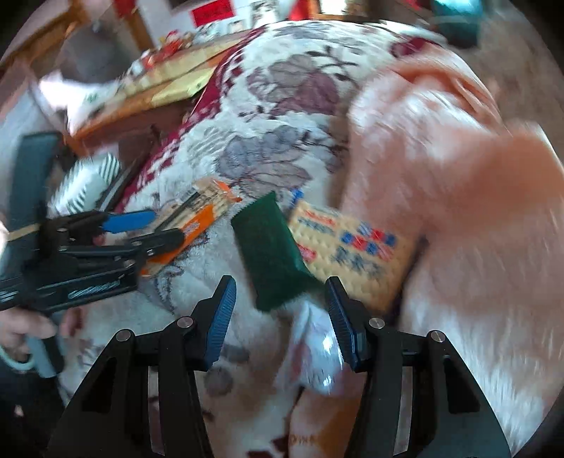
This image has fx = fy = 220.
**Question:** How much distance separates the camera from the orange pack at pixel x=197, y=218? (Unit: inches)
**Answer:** 7.5 in

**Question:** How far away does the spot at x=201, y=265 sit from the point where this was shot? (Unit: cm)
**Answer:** 19.1 cm

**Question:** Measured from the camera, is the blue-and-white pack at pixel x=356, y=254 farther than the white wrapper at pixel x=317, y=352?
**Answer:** Yes

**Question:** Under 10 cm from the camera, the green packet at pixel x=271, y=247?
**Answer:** No

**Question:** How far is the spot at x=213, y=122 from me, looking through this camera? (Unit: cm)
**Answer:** 32.5 cm

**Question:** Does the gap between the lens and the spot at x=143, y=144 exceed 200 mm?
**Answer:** Yes

